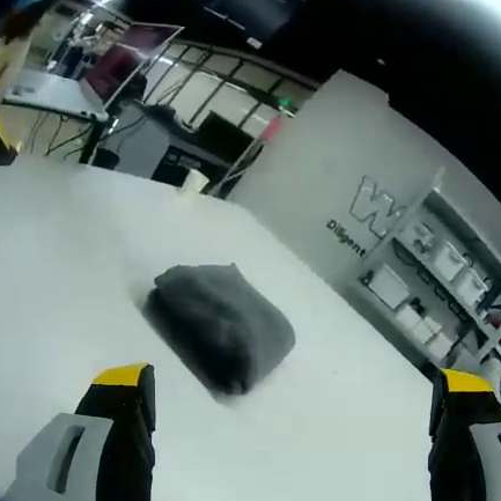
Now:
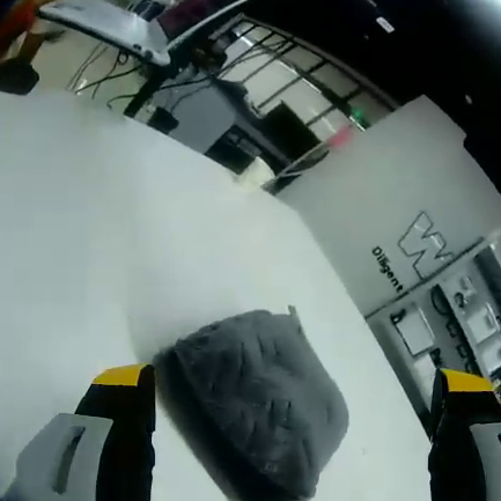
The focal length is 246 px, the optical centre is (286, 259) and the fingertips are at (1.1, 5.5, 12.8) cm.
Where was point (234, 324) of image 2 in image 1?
[189, 268]
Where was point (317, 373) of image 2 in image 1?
[256, 297]
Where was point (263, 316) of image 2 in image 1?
[211, 267]
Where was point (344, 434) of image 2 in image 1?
[292, 344]
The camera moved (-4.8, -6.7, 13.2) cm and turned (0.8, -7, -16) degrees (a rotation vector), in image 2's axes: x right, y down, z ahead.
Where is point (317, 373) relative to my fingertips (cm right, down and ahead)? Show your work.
Match in image 1: (256, 297)
Lens distortion: too large to triangulate
Estimated depth ≈ 24.2 cm
Right of the camera ≈ 3.3 cm
Down from the camera ≈ 12.2 cm
Offset = (right, down, depth) − fingertips = (3.3, 12.2, 24.2) − (1.1, 5.5, 12.8) = (2.2, 6.7, 11.4) cm
Between the fingers? no
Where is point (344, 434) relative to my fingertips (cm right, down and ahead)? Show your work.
Match in image 1: (292, 344)
Lens distortion: too large to triangulate
Estimated depth ≈ 22.8 cm
Right of the camera ≈ 6.7 cm
Down from the camera ≈ 20.5 cm
Offset = (right, down, depth) − fingertips = (6.7, 20.5, 22.8) − (1.1, 5.5, 12.8) = (5.6, 15.0, 10.0) cm
Between the fingers? no
